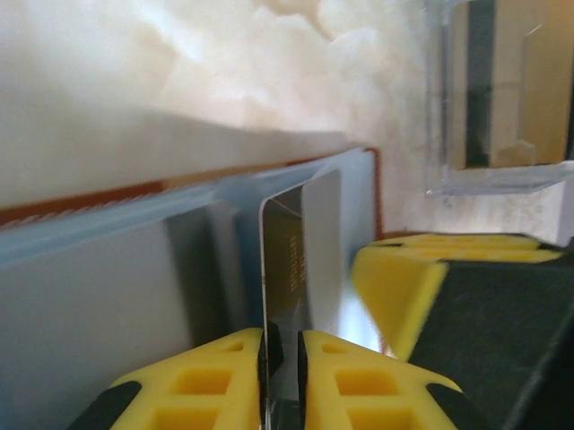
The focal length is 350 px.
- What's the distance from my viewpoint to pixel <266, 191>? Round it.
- approx. 11 centimetres
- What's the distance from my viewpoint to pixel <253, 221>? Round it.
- approx. 10 centimetres
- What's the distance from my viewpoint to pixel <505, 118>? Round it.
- approx. 18 centimetres
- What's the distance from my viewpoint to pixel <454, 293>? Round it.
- approx. 10 centimetres
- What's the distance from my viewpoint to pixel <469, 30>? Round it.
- approx. 18 centimetres
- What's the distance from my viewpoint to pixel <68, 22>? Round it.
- approx. 7 centimetres
